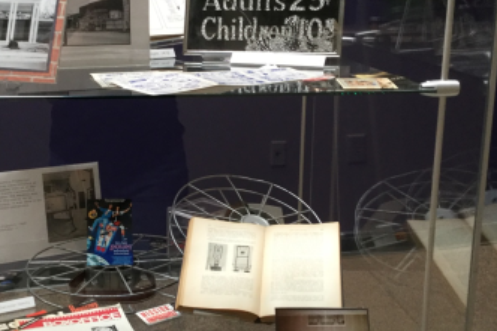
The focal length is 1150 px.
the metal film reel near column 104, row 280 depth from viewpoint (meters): 2.48
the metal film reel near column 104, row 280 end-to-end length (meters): 0.33
